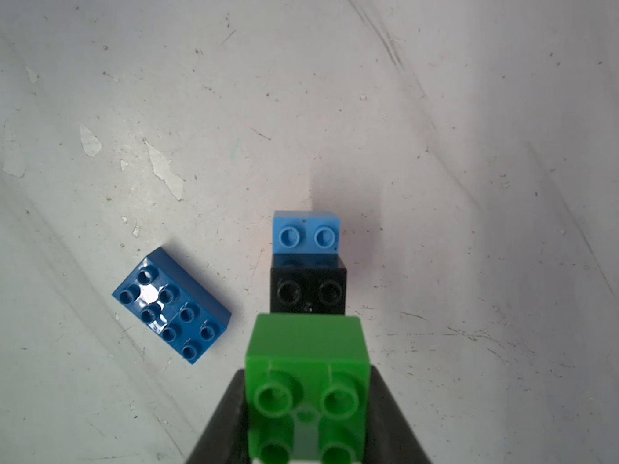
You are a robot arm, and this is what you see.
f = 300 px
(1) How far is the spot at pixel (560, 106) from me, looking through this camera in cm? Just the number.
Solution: 19.4
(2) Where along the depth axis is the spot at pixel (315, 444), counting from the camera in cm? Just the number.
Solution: 7.6
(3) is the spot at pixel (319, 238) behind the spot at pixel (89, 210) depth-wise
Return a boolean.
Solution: false
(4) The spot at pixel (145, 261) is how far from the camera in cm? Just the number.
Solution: 17.4
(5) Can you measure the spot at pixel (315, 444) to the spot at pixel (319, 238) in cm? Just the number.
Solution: 7.8
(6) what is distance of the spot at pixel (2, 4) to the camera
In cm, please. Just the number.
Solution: 15.6
